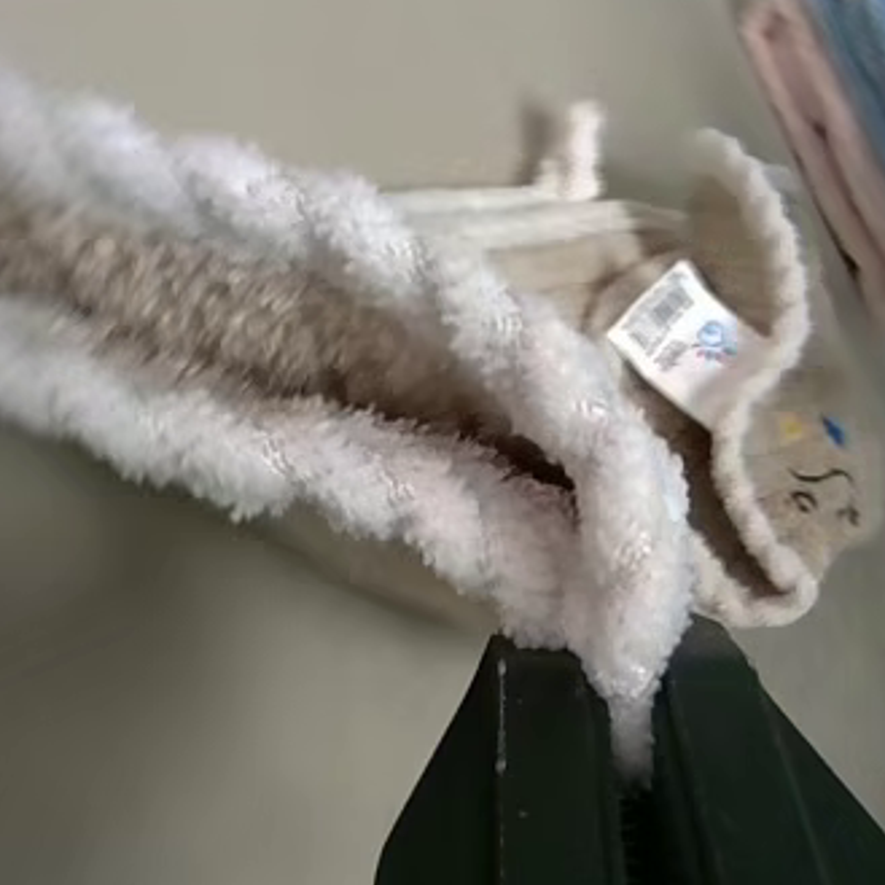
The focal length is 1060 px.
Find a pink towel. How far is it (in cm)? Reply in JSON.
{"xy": [859, 203], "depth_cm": 44.0}
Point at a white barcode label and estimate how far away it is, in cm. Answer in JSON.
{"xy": [679, 337], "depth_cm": 25.2}
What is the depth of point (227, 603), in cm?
16.1
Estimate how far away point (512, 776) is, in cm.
6.8
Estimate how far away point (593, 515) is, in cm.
7.8
